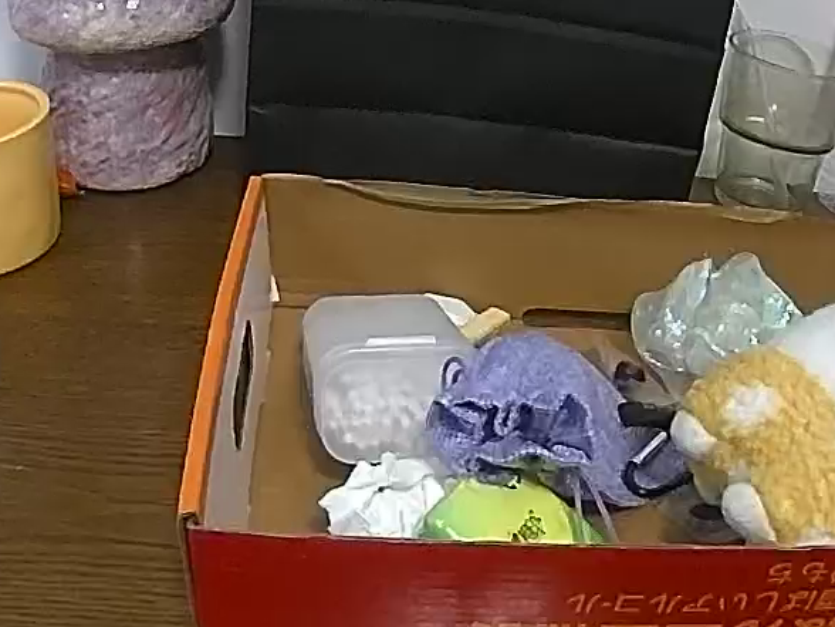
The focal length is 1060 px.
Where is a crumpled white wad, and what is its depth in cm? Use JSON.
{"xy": [388, 499], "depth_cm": 37.0}
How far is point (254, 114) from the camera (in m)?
0.557
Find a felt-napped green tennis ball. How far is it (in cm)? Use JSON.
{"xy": [501, 513], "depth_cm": 36.3}
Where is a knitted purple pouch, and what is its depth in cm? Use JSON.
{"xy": [523, 418], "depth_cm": 35.9}
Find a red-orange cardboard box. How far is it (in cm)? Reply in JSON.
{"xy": [636, 624], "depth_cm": 33.7}
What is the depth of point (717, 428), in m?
0.387
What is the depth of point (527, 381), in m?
0.386
